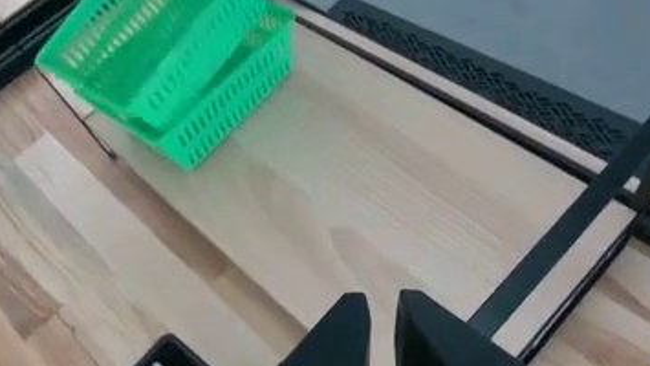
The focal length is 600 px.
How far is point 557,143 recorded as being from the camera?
0.46m

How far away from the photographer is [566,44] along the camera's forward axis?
168.1cm

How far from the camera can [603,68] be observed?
1604mm

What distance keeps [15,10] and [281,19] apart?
1.436ft

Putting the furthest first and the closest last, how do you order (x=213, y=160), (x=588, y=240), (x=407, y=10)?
(x=407, y=10)
(x=213, y=160)
(x=588, y=240)

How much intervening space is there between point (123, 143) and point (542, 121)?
567 mm

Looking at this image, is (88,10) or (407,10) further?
(407,10)

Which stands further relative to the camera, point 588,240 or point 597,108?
point 597,108

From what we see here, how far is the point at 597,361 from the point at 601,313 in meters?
0.03

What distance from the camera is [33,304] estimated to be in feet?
1.58

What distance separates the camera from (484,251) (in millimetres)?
386

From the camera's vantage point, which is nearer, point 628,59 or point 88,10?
point 88,10

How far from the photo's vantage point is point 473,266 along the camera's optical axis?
0.38 meters

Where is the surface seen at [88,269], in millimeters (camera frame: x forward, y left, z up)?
(491, 198, -73)

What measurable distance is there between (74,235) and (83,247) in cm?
1.9

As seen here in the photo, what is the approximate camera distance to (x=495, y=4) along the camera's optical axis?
6.022 feet

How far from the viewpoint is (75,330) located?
0.46 m

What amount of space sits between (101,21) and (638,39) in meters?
1.58

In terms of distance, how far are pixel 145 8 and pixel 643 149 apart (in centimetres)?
39.2

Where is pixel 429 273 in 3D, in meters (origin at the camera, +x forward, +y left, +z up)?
(0.386, -0.069, -0.060)

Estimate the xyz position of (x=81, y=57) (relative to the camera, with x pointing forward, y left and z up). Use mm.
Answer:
(477, 195, 100)

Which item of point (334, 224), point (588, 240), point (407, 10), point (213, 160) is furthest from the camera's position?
point (407, 10)

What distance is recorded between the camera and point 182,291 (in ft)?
1.51
